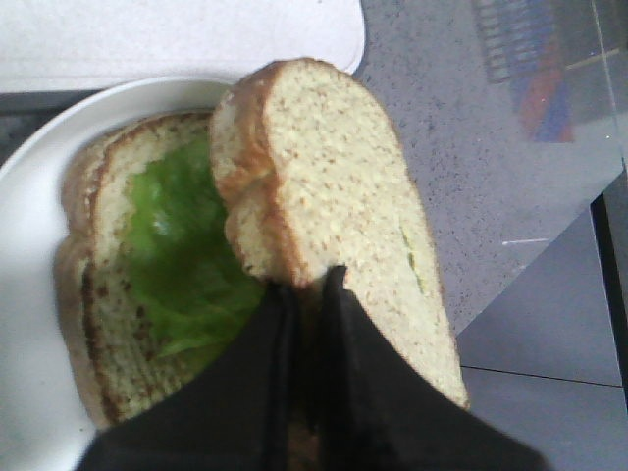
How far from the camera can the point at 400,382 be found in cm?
7.8

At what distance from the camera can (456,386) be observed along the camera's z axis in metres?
0.175

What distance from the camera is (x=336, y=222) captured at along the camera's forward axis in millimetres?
136

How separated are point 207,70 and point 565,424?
1143 mm

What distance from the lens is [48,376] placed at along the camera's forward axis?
145mm

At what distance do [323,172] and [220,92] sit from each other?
66mm

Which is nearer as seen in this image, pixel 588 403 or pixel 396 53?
pixel 396 53

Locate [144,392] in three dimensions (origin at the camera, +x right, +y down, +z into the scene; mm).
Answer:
(-51, 53, 145)

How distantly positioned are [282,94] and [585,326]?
108.1 cm

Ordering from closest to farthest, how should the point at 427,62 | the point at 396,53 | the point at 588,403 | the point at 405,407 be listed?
1. the point at 405,407
2. the point at 396,53
3. the point at 427,62
4. the point at 588,403

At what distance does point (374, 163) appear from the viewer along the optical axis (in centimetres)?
16.9

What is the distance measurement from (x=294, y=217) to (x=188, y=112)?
7.1 centimetres

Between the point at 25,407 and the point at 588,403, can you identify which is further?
the point at 588,403

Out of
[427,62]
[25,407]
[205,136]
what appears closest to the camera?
[25,407]

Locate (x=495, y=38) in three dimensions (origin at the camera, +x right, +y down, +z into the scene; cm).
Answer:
(16.3, -15.8, 43.9)

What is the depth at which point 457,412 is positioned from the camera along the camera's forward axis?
0.230 feet

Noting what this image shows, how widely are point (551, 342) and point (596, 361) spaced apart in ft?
0.285

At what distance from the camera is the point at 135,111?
160mm

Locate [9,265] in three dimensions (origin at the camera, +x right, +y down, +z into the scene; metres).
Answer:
(-0.087, 0.015, 0.139)

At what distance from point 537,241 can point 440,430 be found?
0.445m

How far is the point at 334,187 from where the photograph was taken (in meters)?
0.140

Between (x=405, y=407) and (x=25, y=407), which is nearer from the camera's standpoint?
(x=405, y=407)

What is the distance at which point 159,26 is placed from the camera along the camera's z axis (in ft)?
0.598
